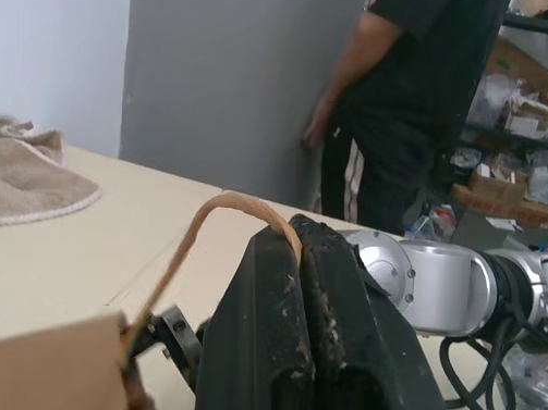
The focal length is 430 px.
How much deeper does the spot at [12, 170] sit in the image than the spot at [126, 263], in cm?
9.0

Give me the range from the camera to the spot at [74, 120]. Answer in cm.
86.0

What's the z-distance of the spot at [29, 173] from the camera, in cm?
58.7

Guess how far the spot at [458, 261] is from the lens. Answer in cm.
26.3

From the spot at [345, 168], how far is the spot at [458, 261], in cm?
81.9

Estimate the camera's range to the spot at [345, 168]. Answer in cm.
106.9

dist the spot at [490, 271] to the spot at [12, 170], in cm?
58.5

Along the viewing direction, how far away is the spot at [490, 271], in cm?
27.1

